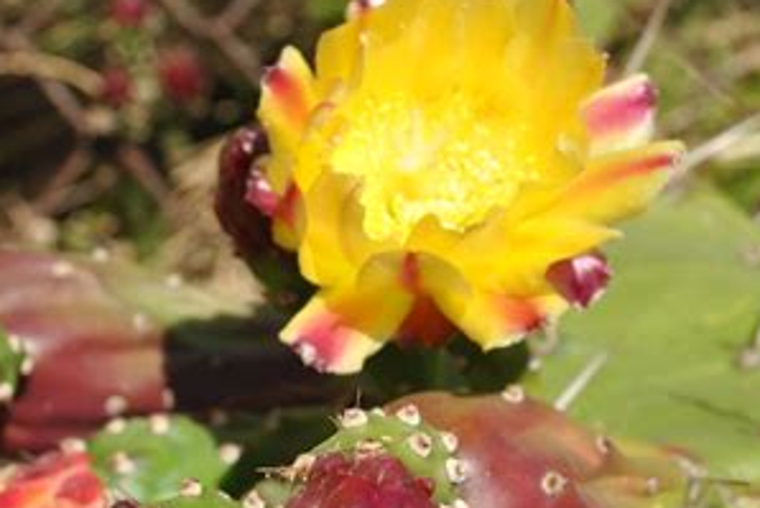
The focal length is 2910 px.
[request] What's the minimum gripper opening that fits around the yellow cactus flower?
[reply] 2.4 inches
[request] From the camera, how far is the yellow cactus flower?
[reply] 19.9 inches
